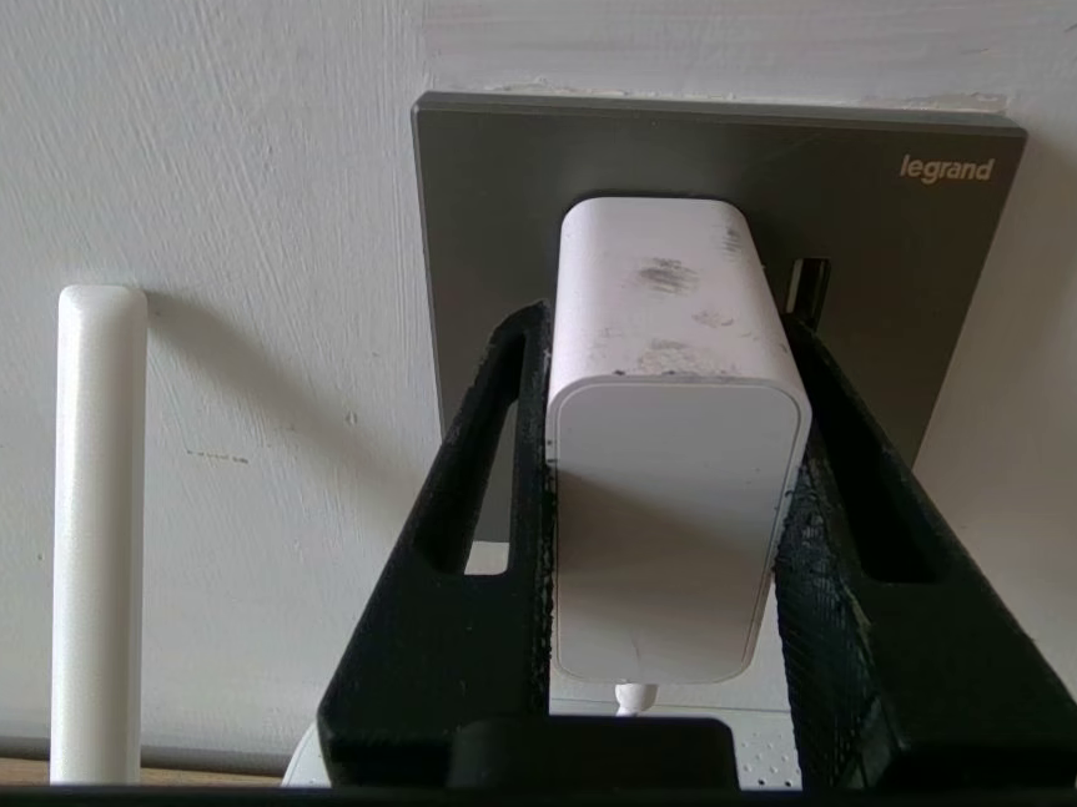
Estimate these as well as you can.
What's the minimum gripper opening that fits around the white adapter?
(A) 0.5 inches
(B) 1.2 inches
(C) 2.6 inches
(B) 1.2 inches
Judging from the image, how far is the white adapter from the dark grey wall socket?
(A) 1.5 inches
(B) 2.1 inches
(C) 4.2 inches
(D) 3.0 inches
(B) 2.1 inches
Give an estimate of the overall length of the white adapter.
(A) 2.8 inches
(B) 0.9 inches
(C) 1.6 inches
(A) 2.8 inches
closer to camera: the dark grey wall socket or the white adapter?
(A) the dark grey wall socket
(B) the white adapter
(B) the white adapter
